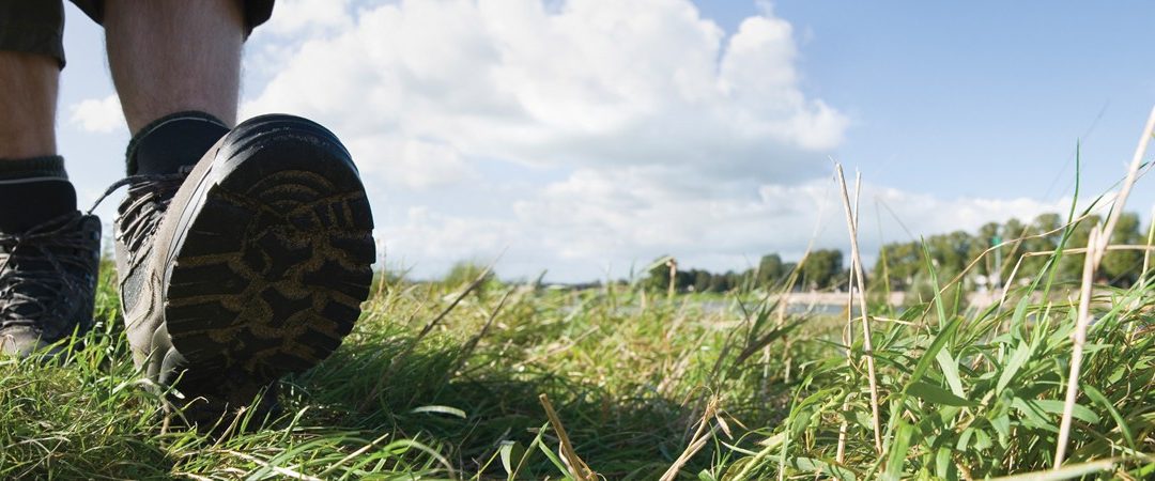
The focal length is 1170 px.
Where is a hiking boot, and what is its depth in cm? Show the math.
Location: (246, 261)
Endpoints: (160, 383), (334, 136)
Apparent size = sqrt((334 - 160)^2 + (383 - 136)^2) = 302 px
Real size: about 19.1 cm
Distance from the camera = focal length * real size / apparent size = 1170 * 19.1 / 302 = 74.0 cm
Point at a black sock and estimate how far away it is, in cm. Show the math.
Location: (173, 142)
Endpoints: (127, 161), (222, 122)
Apparent size = sqrt((222 - 127)^2 + (161 - 122)^2) = 103 px
Real size: about 8.0 cm
Distance from the camera = focal length * real size / apparent size = 1170 * 8.0 / 103 = 90.9 cm
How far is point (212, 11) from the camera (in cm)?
97.9
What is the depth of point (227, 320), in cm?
74.4
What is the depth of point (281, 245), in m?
0.728
